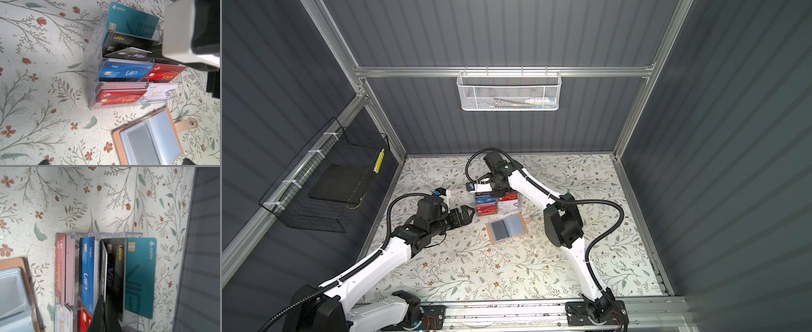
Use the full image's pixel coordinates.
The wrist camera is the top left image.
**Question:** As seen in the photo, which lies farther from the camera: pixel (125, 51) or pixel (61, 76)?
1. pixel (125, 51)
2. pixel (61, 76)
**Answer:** 2

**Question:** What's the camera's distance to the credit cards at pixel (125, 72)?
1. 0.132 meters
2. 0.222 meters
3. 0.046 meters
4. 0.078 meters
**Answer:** 2

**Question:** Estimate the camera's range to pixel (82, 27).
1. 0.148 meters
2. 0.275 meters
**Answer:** 2

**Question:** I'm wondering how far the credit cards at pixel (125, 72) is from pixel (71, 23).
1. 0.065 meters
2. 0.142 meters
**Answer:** 2

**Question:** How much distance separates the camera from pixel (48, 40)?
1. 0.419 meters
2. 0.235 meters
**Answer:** 2

